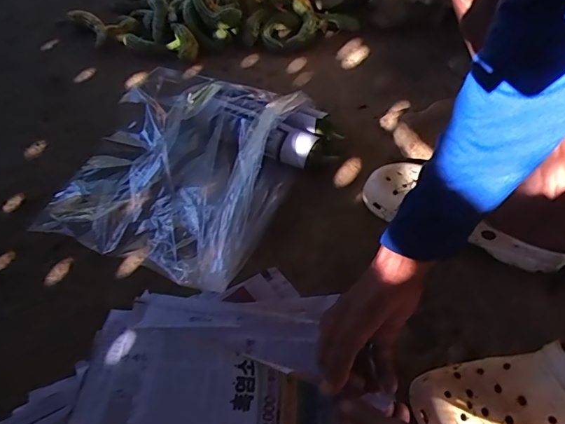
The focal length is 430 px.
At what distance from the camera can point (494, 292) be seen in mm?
524

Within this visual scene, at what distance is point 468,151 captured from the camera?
333 mm

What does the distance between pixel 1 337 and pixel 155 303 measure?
177mm

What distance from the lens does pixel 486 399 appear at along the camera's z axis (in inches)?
16.41

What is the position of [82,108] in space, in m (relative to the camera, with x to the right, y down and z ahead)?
(-0.348, -0.179, 0.744)

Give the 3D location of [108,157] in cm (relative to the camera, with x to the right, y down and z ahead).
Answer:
(-26.6, -8.4, 65.7)

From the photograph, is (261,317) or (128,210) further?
(128,210)

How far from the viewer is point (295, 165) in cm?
64.0

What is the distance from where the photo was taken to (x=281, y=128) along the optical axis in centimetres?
62.6

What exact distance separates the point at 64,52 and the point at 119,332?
61.0 cm

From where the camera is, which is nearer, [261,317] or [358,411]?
[358,411]

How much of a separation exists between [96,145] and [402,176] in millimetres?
471

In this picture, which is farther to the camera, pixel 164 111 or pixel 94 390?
pixel 164 111

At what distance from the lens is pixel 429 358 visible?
0.484 m

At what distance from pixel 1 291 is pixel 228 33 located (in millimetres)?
588

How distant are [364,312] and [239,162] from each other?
0.265 metres

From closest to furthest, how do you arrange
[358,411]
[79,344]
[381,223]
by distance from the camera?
1. [358,411]
2. [79,344]
3. [381,223]

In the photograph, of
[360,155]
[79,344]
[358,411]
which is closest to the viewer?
[358,411]

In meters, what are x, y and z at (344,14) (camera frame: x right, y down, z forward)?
(0.124, -0.397, 0.865)

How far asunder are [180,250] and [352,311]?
0.243 meters

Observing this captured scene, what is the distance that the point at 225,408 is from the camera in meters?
0.446

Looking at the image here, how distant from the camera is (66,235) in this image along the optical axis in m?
0.574

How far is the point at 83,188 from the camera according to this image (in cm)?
62.3
